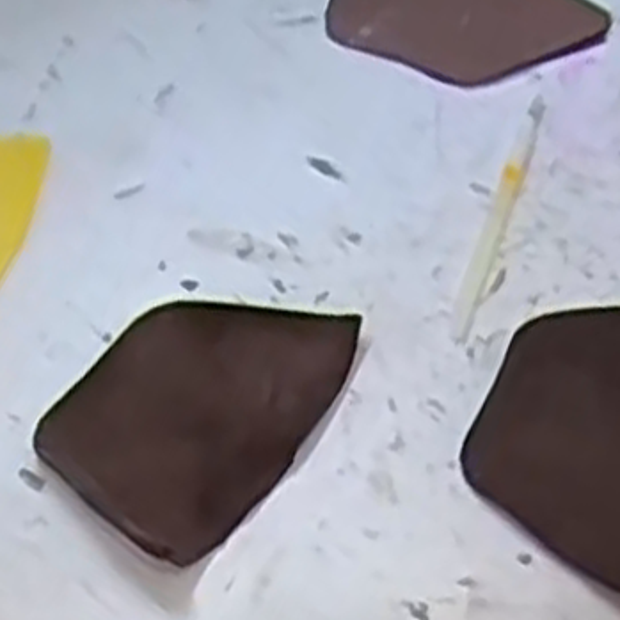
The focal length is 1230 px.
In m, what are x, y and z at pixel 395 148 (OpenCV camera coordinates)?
(0.032, -0.060, 0.467)

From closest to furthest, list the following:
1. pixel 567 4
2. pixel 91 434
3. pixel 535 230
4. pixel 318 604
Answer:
pixel 318 604
pixel 91 434
pixel 535 230
pixel 567 4

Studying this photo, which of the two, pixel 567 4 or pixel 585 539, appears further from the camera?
pixel 567 4

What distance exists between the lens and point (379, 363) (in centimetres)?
39.0

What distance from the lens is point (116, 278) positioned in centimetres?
42.4

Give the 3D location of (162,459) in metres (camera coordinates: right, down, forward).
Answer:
(-0.043, 0.044, 0.362)

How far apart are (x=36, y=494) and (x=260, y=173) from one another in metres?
0.150

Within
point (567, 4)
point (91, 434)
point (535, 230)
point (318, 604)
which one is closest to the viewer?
point (318, 604)

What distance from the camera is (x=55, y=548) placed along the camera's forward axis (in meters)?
0.350

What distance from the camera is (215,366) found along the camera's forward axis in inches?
15.33

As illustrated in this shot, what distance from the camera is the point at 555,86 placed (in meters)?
0.479

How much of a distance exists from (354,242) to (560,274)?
7.2 cm

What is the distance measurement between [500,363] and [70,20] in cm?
25.7

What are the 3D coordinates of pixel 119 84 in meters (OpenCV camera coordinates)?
(-0.074, -0.088, 0.501)

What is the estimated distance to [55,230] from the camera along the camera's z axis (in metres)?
0.444

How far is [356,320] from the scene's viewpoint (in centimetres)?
39.6

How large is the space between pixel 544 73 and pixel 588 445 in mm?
180

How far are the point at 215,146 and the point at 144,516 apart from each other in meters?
0.170

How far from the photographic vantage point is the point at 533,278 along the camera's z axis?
411 mm

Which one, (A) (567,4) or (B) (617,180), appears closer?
(B) (617,180)

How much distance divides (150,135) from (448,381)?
163 millimetres

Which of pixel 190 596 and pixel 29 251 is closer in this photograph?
pixel 190 596

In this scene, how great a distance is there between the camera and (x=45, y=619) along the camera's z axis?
0.335 meters
